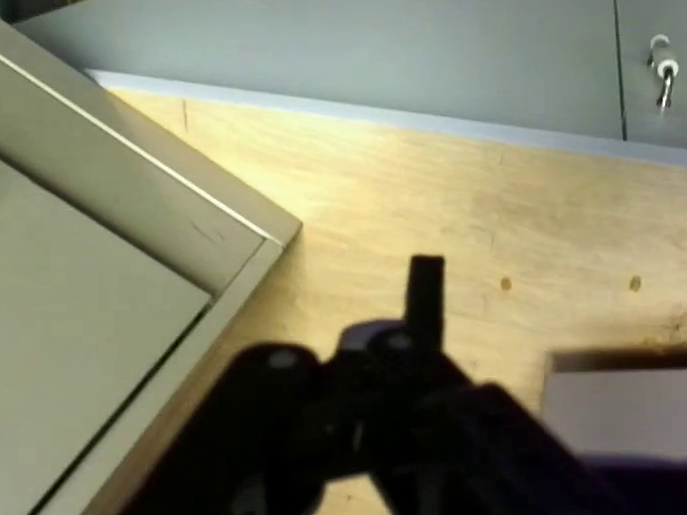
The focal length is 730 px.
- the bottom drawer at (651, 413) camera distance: 510 mm
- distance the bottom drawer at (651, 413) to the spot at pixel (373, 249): 247 mm
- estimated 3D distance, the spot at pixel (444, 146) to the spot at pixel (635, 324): 207 mm
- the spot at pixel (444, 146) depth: 538 mm
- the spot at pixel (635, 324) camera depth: 554 mm
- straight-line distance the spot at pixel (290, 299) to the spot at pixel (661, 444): 320 mm
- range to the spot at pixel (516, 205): 542 mm
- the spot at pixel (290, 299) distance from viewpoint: 639 mm
